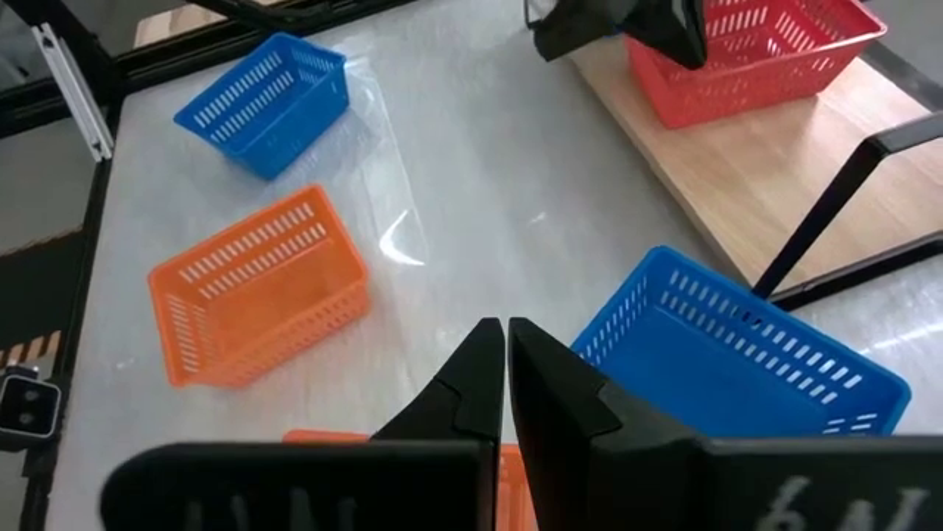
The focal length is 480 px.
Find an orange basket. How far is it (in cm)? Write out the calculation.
Position in the image: (263, 288)
Edges: (218, 233), (286, 359)
Size in pixels = √((286 - 218)² + (359 - 233)²) = 143 px
True size ≈ 11.6 cm
Distance = focal length · true size / size in pixels = 480 · 11.6 / 143 = 38.9 cm
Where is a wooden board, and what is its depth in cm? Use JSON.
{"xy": [744, 167], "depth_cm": 35.9}
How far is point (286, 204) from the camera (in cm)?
39.4
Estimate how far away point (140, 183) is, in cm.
51.8
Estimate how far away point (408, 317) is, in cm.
38.2
